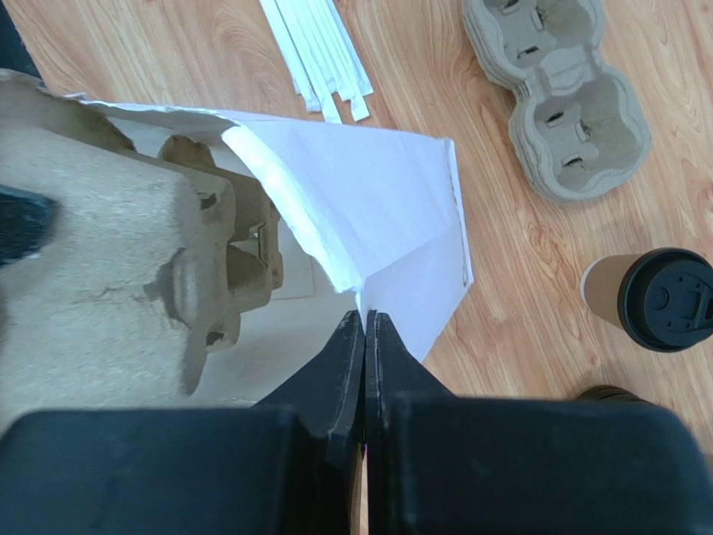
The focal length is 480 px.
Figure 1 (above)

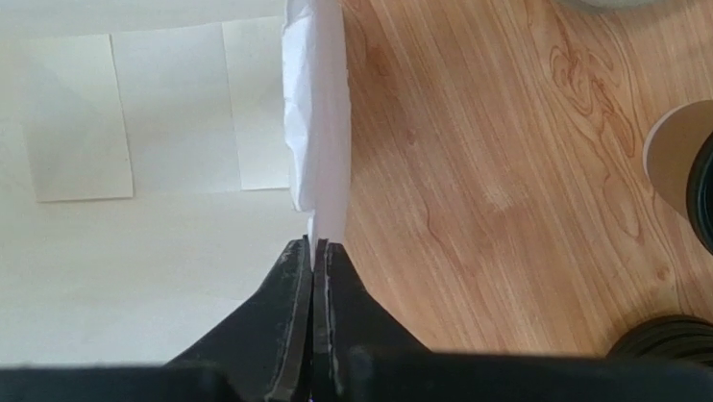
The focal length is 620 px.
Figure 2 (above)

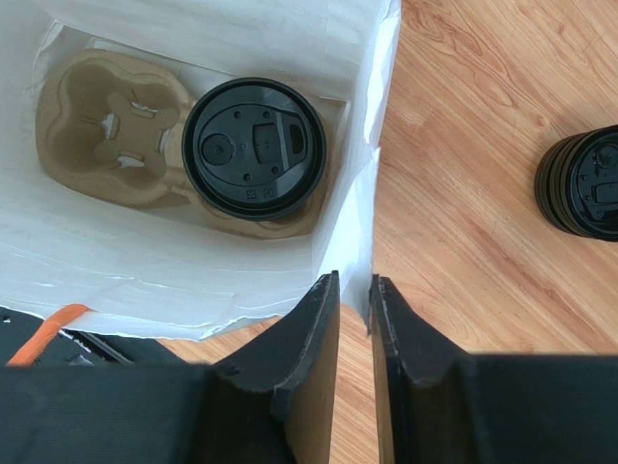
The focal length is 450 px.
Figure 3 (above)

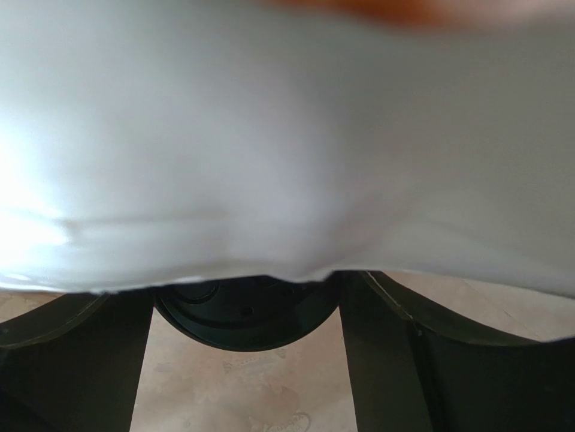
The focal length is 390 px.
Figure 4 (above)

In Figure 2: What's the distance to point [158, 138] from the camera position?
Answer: I'd say 37.1 cm.
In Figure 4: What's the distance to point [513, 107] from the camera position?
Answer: Around 16.8 cm.
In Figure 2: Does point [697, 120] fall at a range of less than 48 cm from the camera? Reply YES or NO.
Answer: YES
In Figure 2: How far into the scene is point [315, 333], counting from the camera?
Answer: About 9.1 cm.
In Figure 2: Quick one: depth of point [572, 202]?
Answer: That's 39.5 cm.
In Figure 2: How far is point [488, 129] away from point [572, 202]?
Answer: Around 7.1 cm.
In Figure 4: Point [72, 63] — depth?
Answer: Approximately 12.4 cm.
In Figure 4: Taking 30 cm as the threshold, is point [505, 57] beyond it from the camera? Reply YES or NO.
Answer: NO
